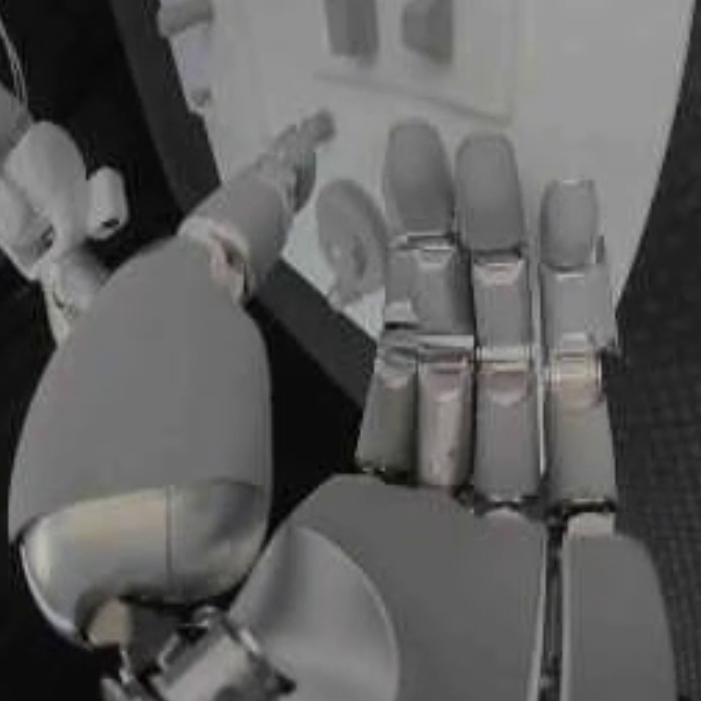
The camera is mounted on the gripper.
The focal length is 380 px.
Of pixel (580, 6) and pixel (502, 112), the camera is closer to pixel (580, 6).
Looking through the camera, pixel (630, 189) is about 9 centimeters away.
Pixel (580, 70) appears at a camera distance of 8 centimeters.
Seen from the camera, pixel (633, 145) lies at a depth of 8 centimeters.
